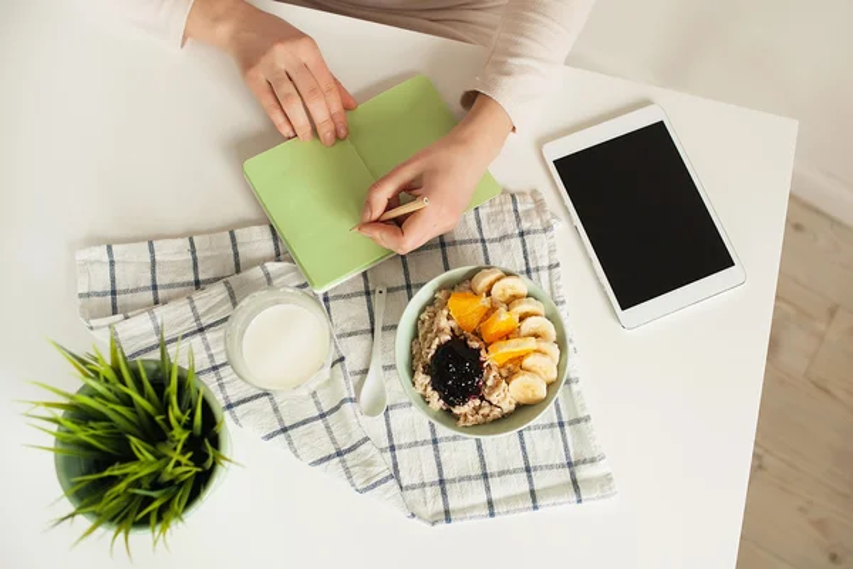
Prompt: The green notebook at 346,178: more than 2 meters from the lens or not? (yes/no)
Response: No

